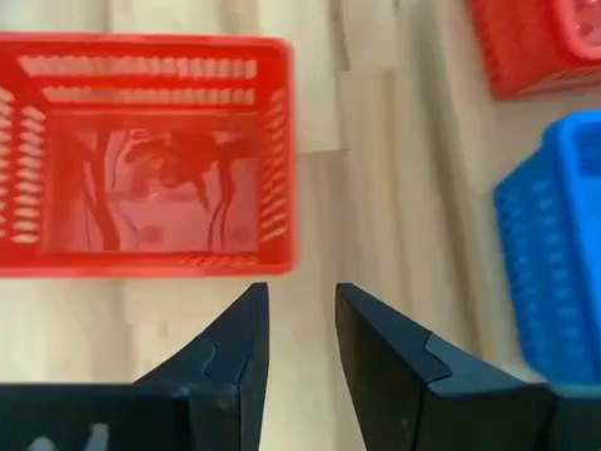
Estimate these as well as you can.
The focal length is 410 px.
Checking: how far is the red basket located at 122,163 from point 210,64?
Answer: 7.8 centimeters.
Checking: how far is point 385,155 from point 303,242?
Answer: 7.4 centimeters.
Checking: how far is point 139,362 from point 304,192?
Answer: 13.4 centimeters.
